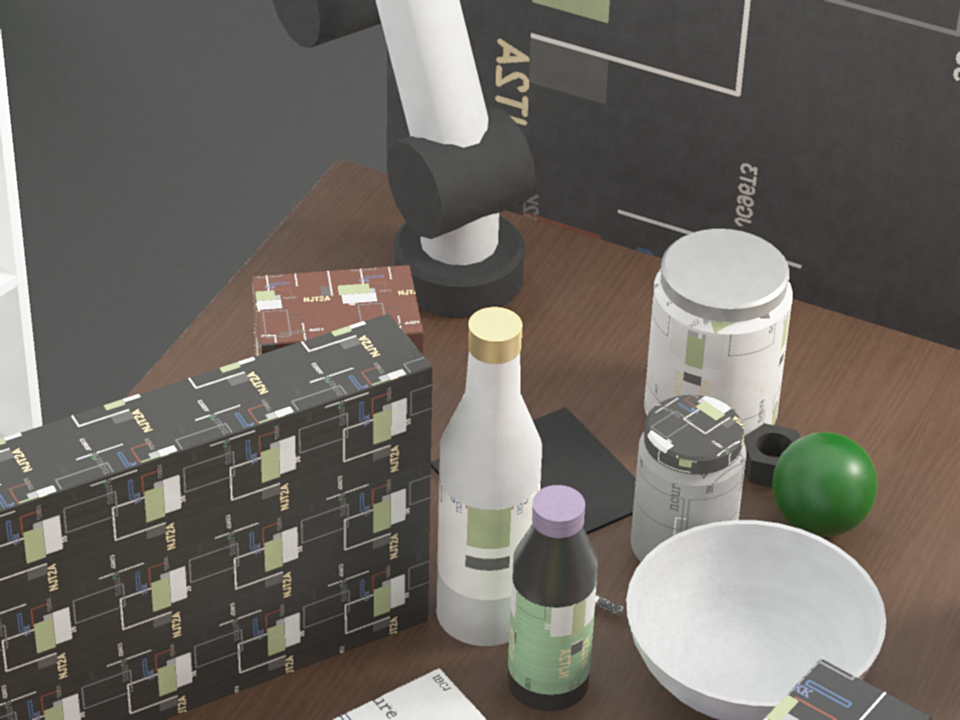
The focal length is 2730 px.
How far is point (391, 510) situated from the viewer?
63.25 inches

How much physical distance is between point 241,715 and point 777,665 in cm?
32.6

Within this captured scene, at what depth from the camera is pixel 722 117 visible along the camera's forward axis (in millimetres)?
2000

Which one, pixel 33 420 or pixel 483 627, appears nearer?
pixel 483 627

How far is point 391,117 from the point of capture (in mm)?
2143

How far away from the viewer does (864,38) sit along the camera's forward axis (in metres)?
1.905

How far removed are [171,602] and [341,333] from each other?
0.598 feet

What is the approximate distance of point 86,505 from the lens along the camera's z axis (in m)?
1.481

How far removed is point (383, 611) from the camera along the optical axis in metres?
1.658

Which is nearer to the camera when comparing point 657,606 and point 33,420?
point 657,606

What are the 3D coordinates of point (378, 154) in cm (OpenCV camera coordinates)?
(-11.7, -23.7, 314.1)

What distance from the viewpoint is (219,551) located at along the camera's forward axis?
1.554 m

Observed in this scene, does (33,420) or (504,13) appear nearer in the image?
(504,13)

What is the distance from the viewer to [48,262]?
2.974 m

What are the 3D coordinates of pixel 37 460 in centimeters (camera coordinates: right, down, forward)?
(-24.1, 5.5, 148.2)

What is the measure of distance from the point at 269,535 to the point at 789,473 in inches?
13.86

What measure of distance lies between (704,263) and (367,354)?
29.8 cm

